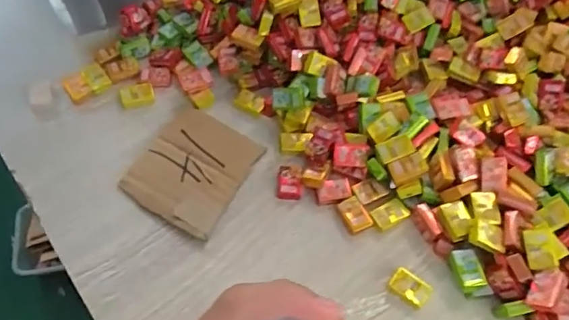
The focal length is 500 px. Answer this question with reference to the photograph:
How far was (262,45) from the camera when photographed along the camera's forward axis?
421mm

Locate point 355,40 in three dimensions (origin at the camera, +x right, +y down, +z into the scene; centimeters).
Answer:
(6.0, -10.1, 42.2)

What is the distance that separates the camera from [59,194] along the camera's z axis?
0.369m

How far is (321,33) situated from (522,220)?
21.0 cm

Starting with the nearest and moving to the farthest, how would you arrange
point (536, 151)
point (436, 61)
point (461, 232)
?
point (461, 232) < point (536, 151) < point (436, 61)

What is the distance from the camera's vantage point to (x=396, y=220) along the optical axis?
1.203 ft

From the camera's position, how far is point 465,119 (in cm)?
38.3

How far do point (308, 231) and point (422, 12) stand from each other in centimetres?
22.5

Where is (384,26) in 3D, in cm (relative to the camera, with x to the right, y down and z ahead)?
(8.7, -11.6, 43.5)

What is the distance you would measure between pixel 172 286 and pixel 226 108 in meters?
0.155

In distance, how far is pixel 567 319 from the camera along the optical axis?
0.312m

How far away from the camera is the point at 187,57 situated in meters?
0.438

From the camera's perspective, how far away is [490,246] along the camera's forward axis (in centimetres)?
33.4

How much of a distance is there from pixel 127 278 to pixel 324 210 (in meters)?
0.149

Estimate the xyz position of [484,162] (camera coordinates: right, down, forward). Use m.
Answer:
(0.146, 0.002, 0.362)

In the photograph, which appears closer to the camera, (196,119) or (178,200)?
(178,200)

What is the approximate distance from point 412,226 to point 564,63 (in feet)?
0.679

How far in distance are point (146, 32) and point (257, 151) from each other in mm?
162

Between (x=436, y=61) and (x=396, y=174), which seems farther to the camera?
(x=436, y=61)

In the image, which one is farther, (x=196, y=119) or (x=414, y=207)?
(x=196, y=119)

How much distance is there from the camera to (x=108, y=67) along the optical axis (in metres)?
0.431

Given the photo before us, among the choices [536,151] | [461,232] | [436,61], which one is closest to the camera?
[461,232]

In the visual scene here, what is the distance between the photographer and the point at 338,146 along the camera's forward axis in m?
0.387
